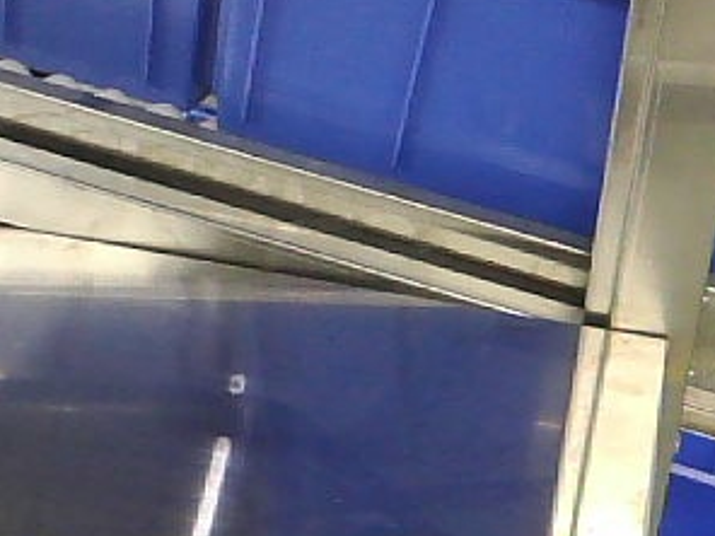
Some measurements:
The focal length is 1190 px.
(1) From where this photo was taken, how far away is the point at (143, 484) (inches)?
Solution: 20.4in
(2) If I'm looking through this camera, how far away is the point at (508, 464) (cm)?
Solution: 54.2cm
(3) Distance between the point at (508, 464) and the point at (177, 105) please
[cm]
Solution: 40.5cm
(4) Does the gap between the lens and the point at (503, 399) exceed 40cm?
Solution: yes
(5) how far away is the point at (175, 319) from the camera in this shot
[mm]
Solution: 649mm
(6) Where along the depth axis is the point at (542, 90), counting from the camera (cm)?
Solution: 71.8cm
